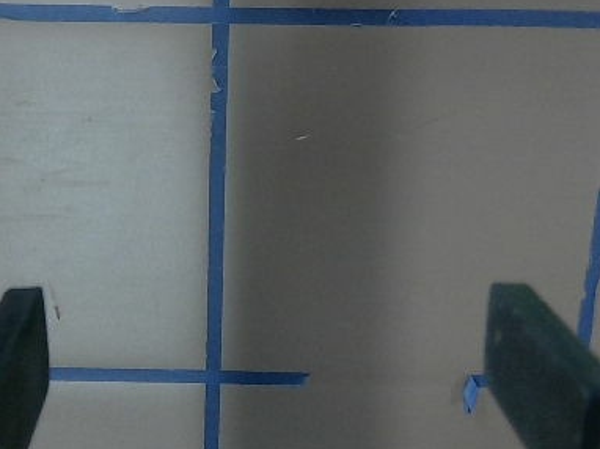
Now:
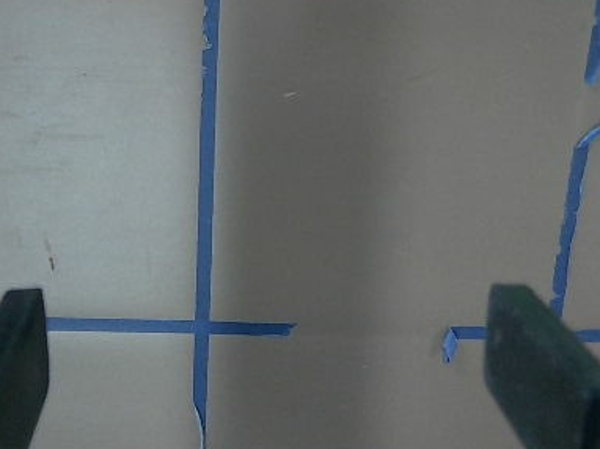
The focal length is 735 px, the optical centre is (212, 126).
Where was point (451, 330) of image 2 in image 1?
[472, 378]
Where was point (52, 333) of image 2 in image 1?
[56, 381]
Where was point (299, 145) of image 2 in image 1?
[312, 190]
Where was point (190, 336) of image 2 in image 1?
[201, 386]
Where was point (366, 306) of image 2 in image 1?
[383, 355]
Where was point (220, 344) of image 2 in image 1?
[232, 394]
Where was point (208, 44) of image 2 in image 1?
[217, 87]
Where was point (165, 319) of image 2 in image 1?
[175, 369]
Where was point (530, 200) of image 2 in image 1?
[553, 245]
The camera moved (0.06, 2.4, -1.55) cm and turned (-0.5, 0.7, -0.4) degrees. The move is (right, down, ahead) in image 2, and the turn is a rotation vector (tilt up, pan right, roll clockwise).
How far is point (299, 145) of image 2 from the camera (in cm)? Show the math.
In image 1: (312, 190)
Lens distortion: small
With the camera's turn undone = (312, 190) rotated by (0.5, -0.7, 0.4) degrees = (302, 184)
Disparity in y = 184 − 145 = 39 px
Pixels from centre = 184 − 126 = 58 px
Depth = (focal length × move down − pixels from centre × move ahead) ÷ disparity = (735 × 2.4 − 58 × (-1.55)) ÷ 39 = (1764 − (-89.9)) ÷ 39 = 1853.9 ÷ 39 = 47.5 cm
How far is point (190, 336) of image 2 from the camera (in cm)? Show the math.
In image 1: (201, 386)
Lens distortion: small
With the camera's turn undone = (201, 386) rotated by (0.5, -0.7, 0.4) degrees = (190, 379)
Disparity in y = 379 − 336 = 43 px
Pixels from centre = 379 − 126 = 253 px
Depth = (focal length × move down − pixels from centre × move ahead) ÷ disparity = (735 × 2.4 − 253 × (-1.55)) ÷ 43 = (1764 − (-392.15)) ÷ 43 = 2156.15 ÷ 43 = 50.1 cm
